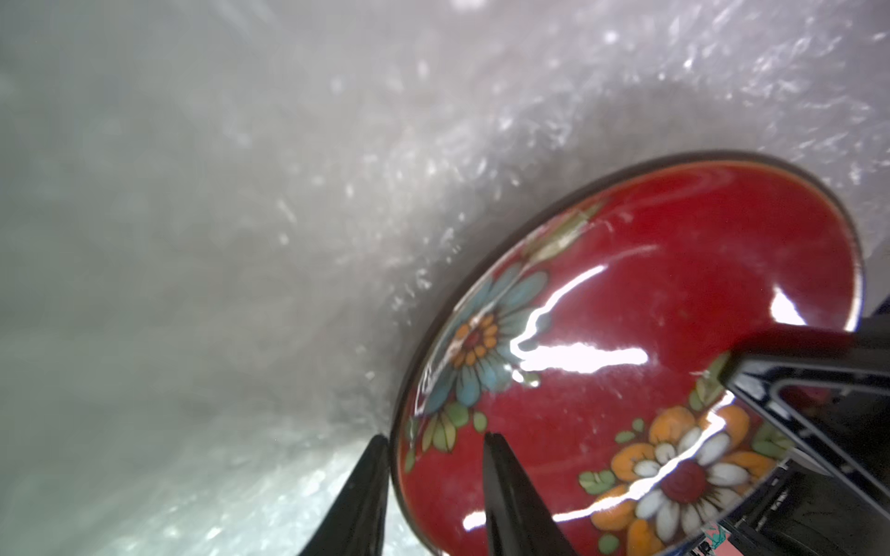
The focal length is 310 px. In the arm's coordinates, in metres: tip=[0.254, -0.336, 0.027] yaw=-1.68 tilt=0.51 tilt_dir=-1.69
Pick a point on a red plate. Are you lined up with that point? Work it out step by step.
Red plate: at (675, 313)
Spot straight below the gripper: (428, 427)
Offset right in the image: about 0.094 m
Offset up in the image: about 0.022 m
Image right, in the arm's axes = (cos(yaw), sin(yaw)) = (cos(-1.68), sin(-1.68)) = (-0.109, -0.994)
Image up, in the arm's axes = (-sin(yaw), cos(yaw)) = (0.994, -0.109)
Move = offset right * image right + offset up * image up = 0.094 * (-0.109, -0.994) + 0.022 * (0.994, -0.109) = (0.012, -0.096) m
Goal = tip + move = (0.254, -0.336) + (0.012, -0.096) = (0.266, -0.432) m
Length of the move = sqrt(0.012^2 + (-0.096)^2) = 0.097 m
Lined up (within 0.02 m)? 0.097 >= 0.02, so no
